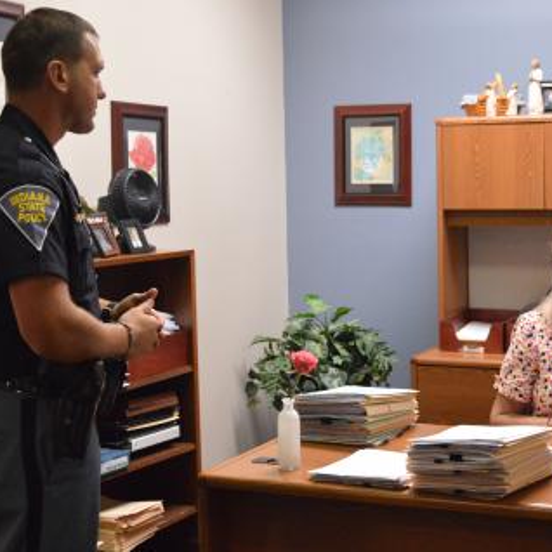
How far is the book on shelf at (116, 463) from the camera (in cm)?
334.4
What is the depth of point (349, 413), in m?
2.709
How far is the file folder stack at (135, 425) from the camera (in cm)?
353.1
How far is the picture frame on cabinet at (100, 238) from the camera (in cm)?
332.0
